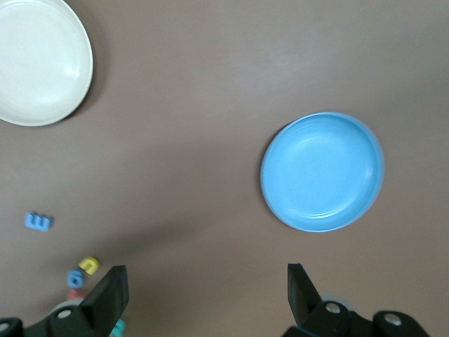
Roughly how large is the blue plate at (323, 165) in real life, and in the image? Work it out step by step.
Physical size ≈ 19.9 cm
Edge pixels: (261, 172), (384, 172)
Apparent size = 384 − 261 = 123 px
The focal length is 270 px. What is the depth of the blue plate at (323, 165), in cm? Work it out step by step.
Distance = focal length × physical size ÷ apparent size = 270 × 19.9 ÷ 123 = 43.7 cm
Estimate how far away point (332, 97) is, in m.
0.437
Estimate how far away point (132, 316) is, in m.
0.501
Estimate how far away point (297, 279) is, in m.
0.129
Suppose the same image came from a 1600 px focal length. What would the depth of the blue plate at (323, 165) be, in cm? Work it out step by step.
Distance = focal length × physical size ÷ apparent size = 1600 × 19.9 ÷ 123 = 258.9 cm
